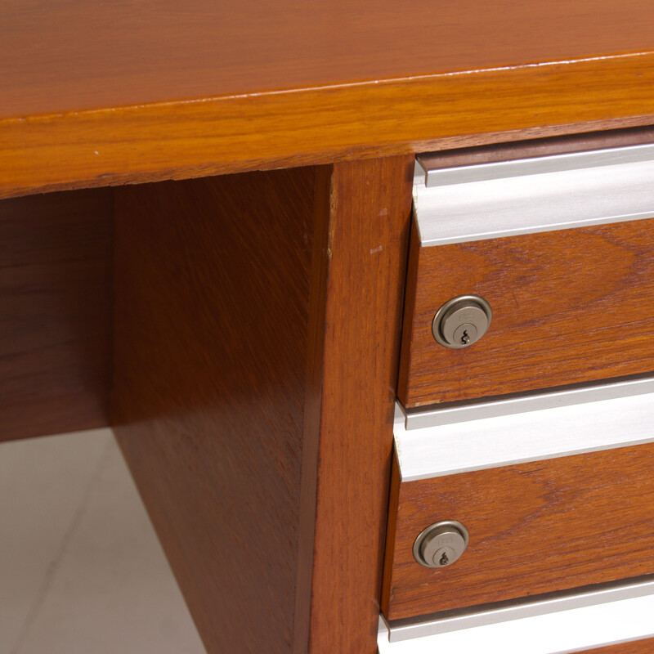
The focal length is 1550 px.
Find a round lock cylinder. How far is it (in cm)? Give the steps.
Position in the image: (441, 544)
Opposite edges: (415, 559), (466, 529)
Size in pixels = sqrt((466 - 415)^2 + (559 - 529)^2) = 59 px
Physical size ≈ 3.0 cm
Distance = focal length * physical size / size in pixels = 1550 * 3.0 / 59 = 78.8 cm
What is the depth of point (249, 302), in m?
0.840
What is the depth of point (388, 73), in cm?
67.6
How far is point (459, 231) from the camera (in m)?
0.723
